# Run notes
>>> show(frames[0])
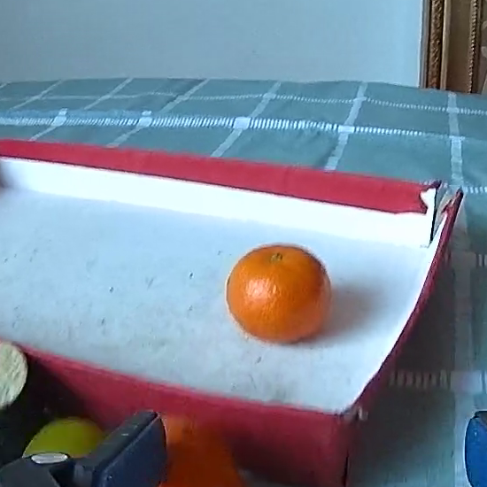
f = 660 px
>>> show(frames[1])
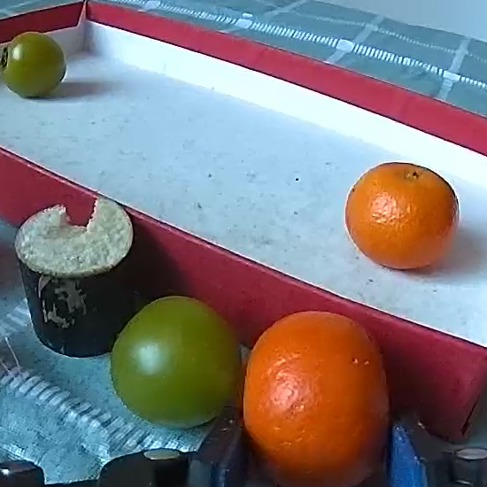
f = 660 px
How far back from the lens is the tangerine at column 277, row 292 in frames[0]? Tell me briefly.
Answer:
About 10.4 inches from the camera.
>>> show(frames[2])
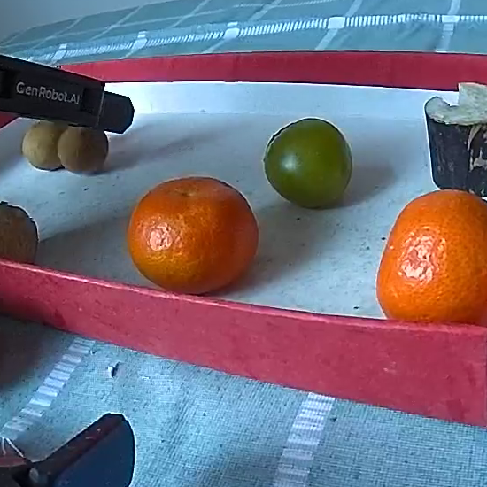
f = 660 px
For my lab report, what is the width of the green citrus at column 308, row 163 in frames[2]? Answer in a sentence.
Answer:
I'd put it at 1.4 inches.
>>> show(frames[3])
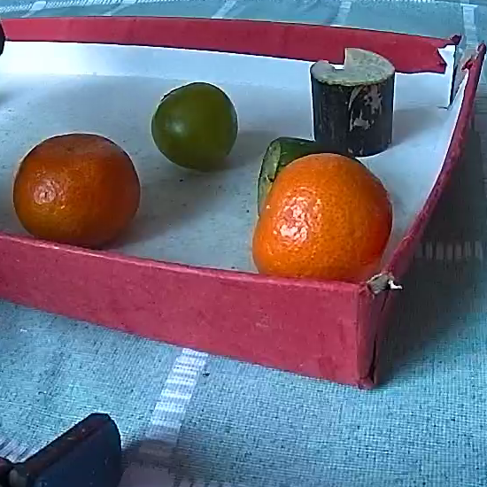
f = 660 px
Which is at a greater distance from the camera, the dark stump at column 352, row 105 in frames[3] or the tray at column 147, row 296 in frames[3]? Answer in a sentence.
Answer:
The dark stump is the more distant one.
